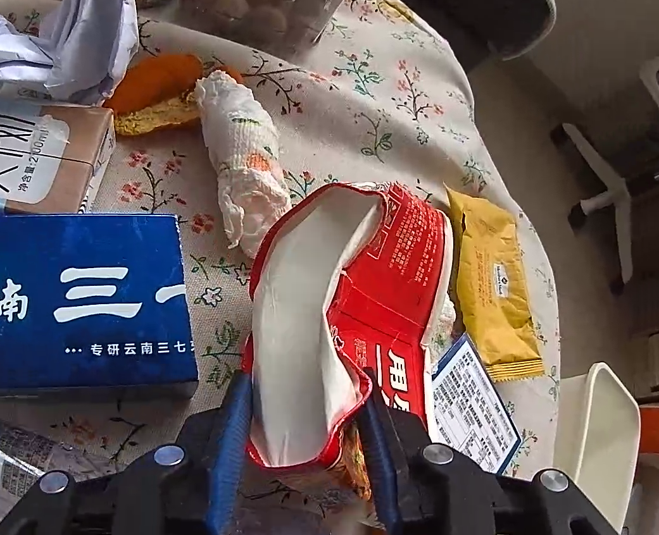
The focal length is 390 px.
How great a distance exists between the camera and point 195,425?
0.087 metres

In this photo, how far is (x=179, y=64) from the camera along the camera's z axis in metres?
0.165

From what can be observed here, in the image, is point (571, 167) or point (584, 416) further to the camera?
point (571, 167)

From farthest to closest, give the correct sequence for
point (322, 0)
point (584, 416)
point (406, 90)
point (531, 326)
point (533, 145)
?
point (533, 145) > point (584, 416) > point (406, 90) > point (531, 326) > point (322, 0)

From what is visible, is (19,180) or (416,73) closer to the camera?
(19,180)

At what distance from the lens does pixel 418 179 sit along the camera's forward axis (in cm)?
24.8

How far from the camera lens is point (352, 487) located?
106 mm

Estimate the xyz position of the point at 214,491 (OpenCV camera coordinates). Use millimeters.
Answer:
(-22, 44, 66)

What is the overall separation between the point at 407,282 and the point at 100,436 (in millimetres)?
132

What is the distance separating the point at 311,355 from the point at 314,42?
204 millimetres

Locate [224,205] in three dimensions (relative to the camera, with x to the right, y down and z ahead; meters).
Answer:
(-0.042, -0.025, 0.154)

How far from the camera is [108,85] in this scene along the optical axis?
11.6cm

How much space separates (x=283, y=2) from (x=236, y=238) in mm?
146

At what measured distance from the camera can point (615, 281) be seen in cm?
102.4

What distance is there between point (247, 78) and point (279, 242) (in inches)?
4.66

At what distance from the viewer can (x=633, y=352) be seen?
3.493 ft

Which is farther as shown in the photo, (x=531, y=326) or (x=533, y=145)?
(x=533, y=145)

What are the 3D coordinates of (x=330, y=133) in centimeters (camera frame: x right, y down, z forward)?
(0.1, -7.8, 21.7)

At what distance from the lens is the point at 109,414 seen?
0.125 meters

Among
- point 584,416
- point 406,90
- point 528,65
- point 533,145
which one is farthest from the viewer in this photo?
point 528,65

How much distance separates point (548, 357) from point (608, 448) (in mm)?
304

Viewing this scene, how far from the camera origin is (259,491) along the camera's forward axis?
144mm

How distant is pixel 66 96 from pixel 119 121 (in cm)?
4.8
